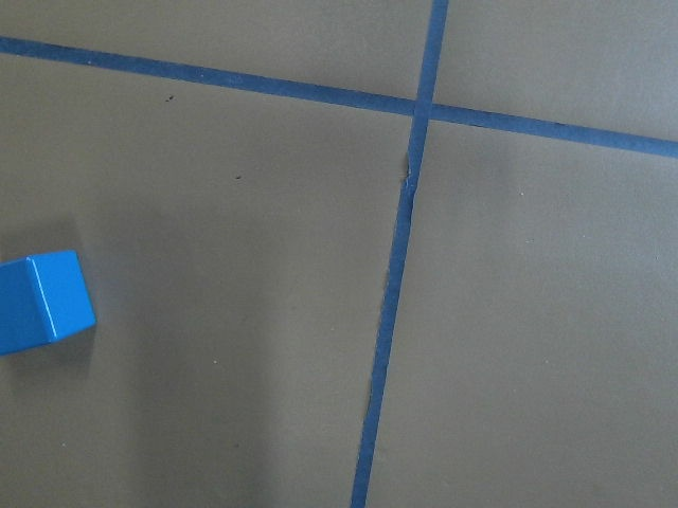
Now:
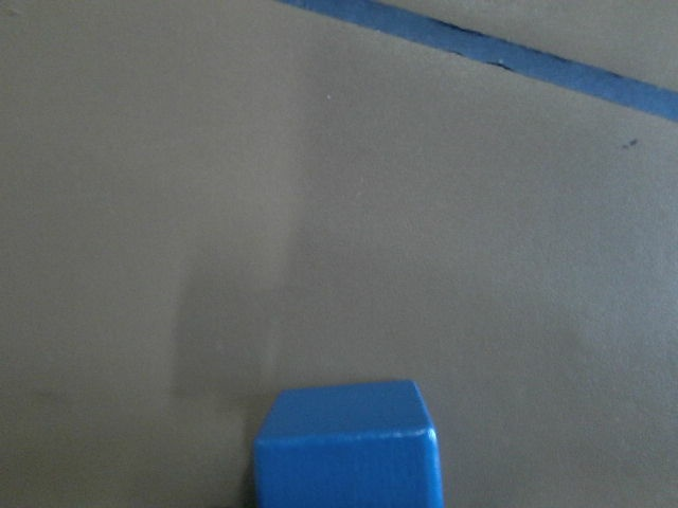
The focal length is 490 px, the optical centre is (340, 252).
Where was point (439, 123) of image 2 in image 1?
[61, 102]
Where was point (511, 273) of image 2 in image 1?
[117, 181]
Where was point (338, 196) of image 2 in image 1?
[13, 152]
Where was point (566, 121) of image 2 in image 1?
[131, 90]
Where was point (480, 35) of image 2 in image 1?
[74, 48]
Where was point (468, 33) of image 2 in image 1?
[68, 48]
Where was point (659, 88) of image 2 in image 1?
[179, 64]
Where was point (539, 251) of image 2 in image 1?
[130, 166]
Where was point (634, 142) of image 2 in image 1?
[171, 97]
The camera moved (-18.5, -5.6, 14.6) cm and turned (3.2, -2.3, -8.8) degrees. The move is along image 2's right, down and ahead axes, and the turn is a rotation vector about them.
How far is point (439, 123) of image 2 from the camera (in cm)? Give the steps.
In image 1: (61, 102)
Lens distortion: small
With the camera's turn undone = (61, 102) rotated by (-3.2, 2.3, 8.8) degrees = (114, 96)
Shift in x = 114 - 439 = -325 px
Pixels from centre = 114 - 340 = -226 px
Depth = (focal length · move right - pixels from centre · move ahead) / shift = (490 · (-18.5) - (-226) · 14.6) / (-325) = (-9065 - (-3299.6)) / (-325) = -5765.4 / (-325) = 17.7 cm
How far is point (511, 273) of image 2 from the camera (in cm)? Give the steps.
In image 1: (117, 181)
Lens distortion: small
With the camera's turn undone = (117, 181) rotated by (-3.2, 2.3, 8.8) degrees = (153, 179)
Shift in x = 153 - 511 = -358 px
Pixels from centre = 153 - 340 = -187 px
Depth = (focal length · move right - pixels from centre · move ahead) / shift = (490 · (-18.5) - (-187) · 14.6) / (-358) = (-9065 - (-2730.2)) / (-358) = -6334.8 / (-358) = 17.7 cm
